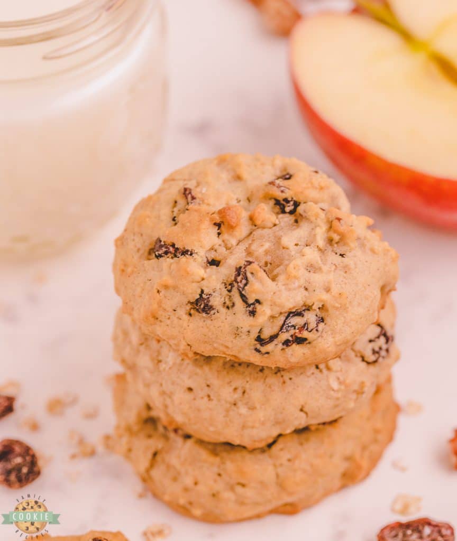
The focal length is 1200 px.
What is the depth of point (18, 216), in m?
0.321
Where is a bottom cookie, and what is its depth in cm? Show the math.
Location: (253, 470)
Endpoints: (122, 455), (381, 455)
Apparent size = 381 - 122 = 259 px
True size ≈ 6.2 cm
Depth = focal length · true size / apparent size = 1200 · 6.2 / 259 = 28.7 cm
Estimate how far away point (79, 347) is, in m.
0.328
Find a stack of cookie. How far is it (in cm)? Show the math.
Location: (252, 338)
Endpoints: (252, 157), (252, 516)
Apparent size = 516 - 157 = 359 px
True size ≈ 8.2 cm
Depth = focal length · true size / apparent size = 1200 · 8.2 / 359 = 27.4 cm
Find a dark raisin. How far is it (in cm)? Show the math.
Location: (294, 328)
Endpoints: (258, 343), (321, 316)
Apparent size = √((321 - 258)² + (343 - 316)²) = 69 px
True size ≈ 1.5 cm
Depth = focal length · true size / apparent size = 1200 · 1.5 / 69 = 26.1 cm
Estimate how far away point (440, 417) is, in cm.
31.6
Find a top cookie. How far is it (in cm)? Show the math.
Location: (252, 262)
Endpoints: (116, 247), (395, 279)
Apparent size = √((395 - 116)² + (279 - 247)²) = 281 px
True size ≈ 6.2 cm
Depth = focal length · true size / apparent size = 1200 · 6.2 / 281 = 26.5 cm
